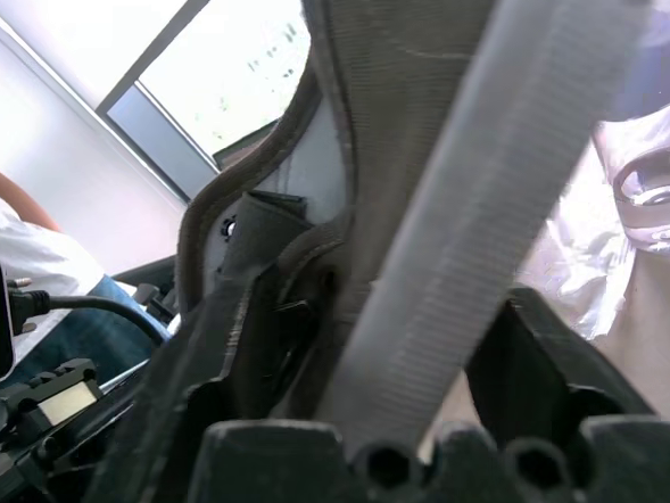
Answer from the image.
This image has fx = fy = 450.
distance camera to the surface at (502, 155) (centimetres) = 8
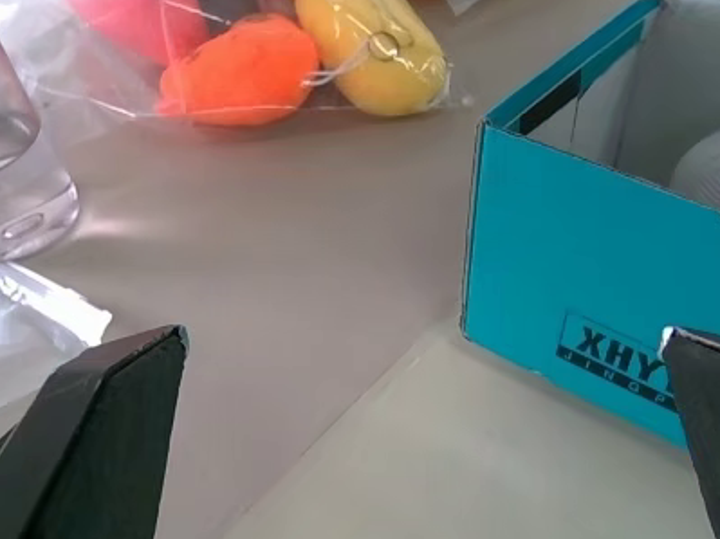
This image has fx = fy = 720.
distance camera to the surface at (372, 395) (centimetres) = 26
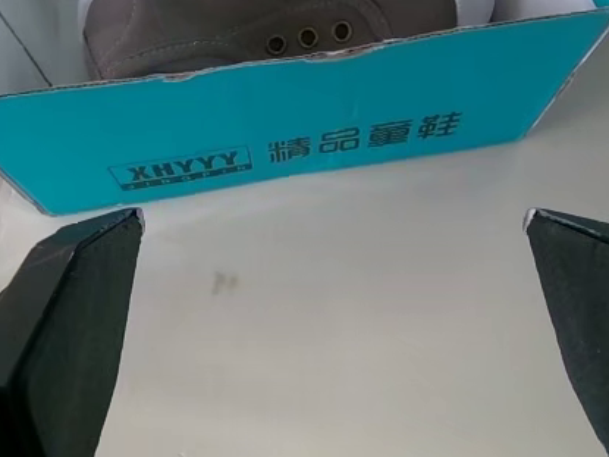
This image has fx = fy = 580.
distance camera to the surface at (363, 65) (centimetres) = 16
